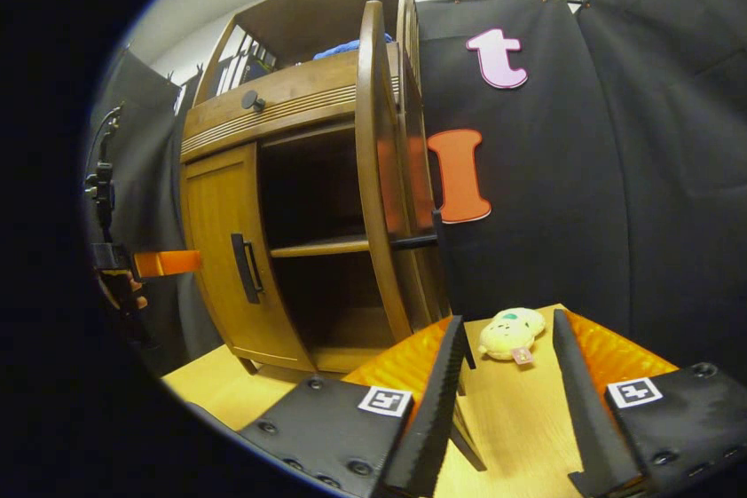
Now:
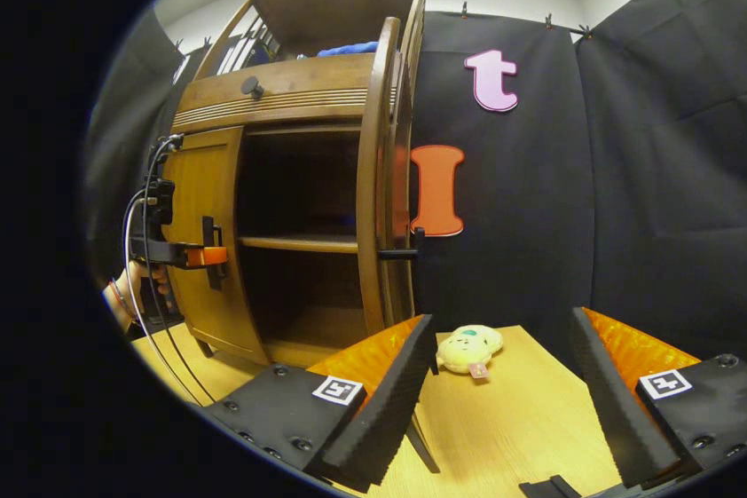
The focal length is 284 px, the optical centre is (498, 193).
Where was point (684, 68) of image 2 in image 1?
[688, 24]
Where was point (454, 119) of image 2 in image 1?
[466, 102]
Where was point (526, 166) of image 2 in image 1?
[546, 140]
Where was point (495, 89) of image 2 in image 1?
[502, 67]
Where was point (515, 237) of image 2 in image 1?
[546, 213]
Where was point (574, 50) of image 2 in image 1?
[575, 19]
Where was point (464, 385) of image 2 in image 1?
[509, 372]
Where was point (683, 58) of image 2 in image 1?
[685, 13]
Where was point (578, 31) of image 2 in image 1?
[576, 1]
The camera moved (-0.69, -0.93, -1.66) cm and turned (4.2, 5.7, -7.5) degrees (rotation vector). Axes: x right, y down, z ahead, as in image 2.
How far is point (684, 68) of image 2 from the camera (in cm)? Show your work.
In image 1: (688, 24)
Lens distortion: too large to triangulate
Estimated depth ≈ 67.8 cm
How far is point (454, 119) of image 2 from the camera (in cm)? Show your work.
In image 1: (466, 102)
Lens distortion: too large to triangulate
Estimated depth ≈ 98.1 cm
